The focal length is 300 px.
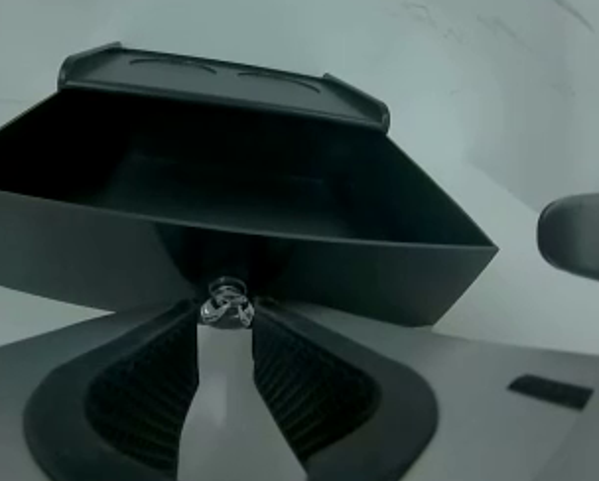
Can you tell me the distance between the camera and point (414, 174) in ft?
0.575

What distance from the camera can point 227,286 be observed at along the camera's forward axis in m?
0.115

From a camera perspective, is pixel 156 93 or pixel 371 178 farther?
pixel 371 178

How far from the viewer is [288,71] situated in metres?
0.311

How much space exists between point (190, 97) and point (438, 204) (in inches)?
6.71

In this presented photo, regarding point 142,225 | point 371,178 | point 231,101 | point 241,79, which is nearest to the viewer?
point 142,225

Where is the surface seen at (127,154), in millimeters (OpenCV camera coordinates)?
(-137, -64, 204)

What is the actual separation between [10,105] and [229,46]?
0.928 ft

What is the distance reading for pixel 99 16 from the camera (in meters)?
0.204

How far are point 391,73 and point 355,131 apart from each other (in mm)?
178

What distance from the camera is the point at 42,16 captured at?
0.586ft

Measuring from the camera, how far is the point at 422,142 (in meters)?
0.436

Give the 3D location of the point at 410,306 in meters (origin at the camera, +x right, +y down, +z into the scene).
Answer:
(0.057, 0.035, 0.160)

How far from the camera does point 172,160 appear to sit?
218 millimetres

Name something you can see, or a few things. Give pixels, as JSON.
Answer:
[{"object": "small clear knob", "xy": [223, 304]}]

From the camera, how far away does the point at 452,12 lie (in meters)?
0.318
